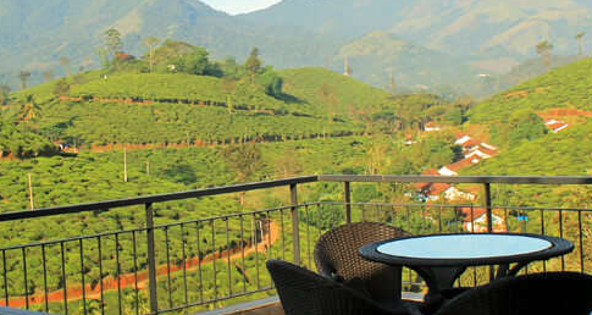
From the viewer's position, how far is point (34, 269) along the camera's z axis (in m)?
37.2

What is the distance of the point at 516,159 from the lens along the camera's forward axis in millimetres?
52736

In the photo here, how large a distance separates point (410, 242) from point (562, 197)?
31599mm

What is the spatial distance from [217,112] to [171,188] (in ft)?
70.3

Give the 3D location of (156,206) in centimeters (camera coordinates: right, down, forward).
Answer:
(-740, 263, 4716)

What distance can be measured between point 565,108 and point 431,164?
982cm

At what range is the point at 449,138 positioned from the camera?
66.6 metres

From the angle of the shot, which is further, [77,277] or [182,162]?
[182,162]

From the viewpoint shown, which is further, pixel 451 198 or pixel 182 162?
pixel 182 162

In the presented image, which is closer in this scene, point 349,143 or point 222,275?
point 222,275

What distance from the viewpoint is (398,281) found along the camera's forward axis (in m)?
4.34

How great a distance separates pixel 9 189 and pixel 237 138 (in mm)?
25323

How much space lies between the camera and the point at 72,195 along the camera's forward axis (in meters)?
53.5

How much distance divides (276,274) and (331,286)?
24cm

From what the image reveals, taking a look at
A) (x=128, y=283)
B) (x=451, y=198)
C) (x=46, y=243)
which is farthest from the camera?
(x=451, y=198)

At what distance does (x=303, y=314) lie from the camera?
326 centimetres

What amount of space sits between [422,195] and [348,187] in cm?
5079

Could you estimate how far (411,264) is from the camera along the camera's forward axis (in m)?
3.73

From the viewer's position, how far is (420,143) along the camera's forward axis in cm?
6728

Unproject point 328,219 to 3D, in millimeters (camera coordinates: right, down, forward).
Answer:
(1503, 2852, 41643)

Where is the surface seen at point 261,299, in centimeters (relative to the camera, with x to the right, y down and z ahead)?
(-23, 96, 607)

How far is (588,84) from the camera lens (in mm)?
64678

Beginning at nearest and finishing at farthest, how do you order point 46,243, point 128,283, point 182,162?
1. point 46,243
2. point 128,283
3. point 182,162
